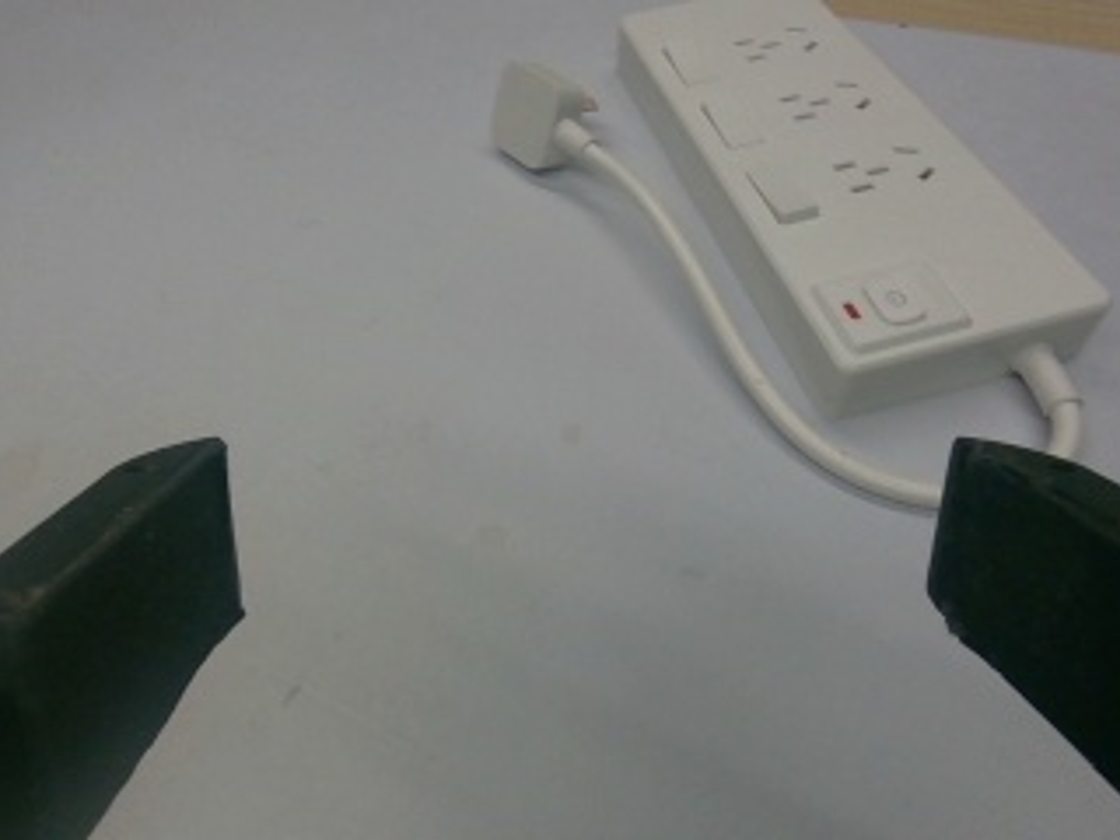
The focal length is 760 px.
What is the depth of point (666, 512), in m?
0.223
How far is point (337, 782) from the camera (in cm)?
18.9
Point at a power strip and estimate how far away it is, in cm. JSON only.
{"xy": [911, 278], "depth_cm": 23.2}
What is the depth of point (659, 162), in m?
0.317
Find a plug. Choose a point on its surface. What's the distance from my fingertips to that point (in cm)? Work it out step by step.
Where the fingertips would meet: pixel (569, 463), depth ≈ 11.2 cm
Plug: pixel (544, 103), depth ≈ 29.8 cm
Forward = object depth - fingertip depth = 29.8 - 11.2 = 18.6 cm
Right of the fingertips ≈ 0.5 cm
Down from the fingertips ≈ -13.1 cm
Distance = sqrt(forward^2 + right^2 + down^2) = sqrt(18.6^2 + 0.5^2 + (-13.1)^2) = 22.8 cm
